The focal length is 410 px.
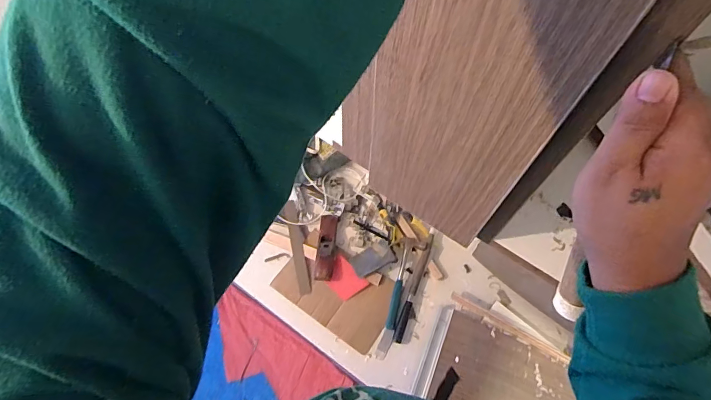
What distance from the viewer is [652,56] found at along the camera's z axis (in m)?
0.245

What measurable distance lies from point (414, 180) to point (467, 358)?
2.254 feet

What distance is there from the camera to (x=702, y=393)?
25.5 cm

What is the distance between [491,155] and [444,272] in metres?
0.809

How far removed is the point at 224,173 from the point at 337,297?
0.982 meters

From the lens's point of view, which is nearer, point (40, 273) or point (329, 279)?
point (40, 273)

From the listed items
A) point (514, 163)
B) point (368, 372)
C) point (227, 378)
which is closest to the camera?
point (514, 163)

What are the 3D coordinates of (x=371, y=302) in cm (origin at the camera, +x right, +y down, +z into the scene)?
(4.2, 27.5, 110.7)

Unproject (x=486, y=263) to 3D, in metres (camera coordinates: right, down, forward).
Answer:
(0.365, 0.176, 1.147)

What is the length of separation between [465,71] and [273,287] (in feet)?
3.112

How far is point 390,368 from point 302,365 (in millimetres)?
955

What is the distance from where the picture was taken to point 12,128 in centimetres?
13.3

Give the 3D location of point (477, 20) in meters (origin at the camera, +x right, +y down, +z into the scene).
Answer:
(0.082, -0.120, 0.275)

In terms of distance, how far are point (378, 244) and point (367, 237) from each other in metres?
0.041

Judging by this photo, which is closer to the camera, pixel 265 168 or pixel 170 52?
pixel 170 52

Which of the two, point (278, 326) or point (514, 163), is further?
point (278, 326)

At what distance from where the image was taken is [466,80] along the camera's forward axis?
1.056 ft

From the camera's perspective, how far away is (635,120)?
0.230 meters

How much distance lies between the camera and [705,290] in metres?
0.494

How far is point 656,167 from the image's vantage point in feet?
0.742

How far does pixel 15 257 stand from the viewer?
0.137 meters

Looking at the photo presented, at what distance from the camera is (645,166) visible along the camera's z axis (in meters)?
0.230

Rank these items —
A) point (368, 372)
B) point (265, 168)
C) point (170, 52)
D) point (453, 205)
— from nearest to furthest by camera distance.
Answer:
1. point (170, 52)
2. point (265, 168)
3. point (453, 205)
4. point (368, 372)
